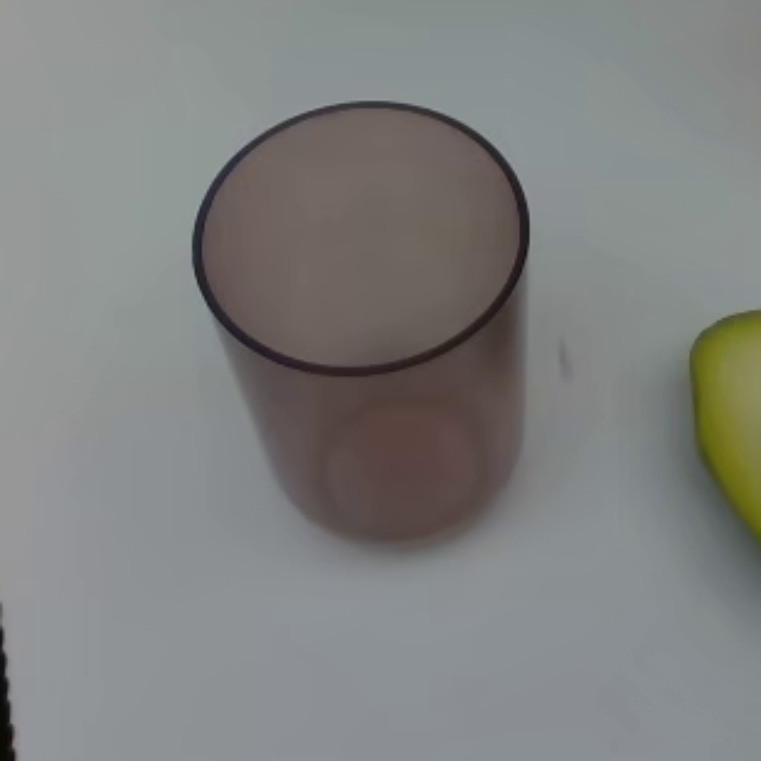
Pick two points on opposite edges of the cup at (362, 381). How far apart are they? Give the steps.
Physical span ~ 10.9 cm
Opposite edges: (362, 104), (362, 538)
Span in pixels = 538 - 104 = 434 px
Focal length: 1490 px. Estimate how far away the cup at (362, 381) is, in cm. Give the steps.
Distance from the camera = focal length * physical span / span in pixels = 1490 * 10.9 / 434 = 37.4 cm
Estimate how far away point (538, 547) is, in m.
0.381
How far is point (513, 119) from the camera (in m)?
0.462
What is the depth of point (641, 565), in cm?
37.7
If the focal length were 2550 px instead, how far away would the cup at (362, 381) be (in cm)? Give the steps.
Distance from the camera = focal length * physical span / span in pixels = 2550 * 10.9 / 434 = 64.0 cm
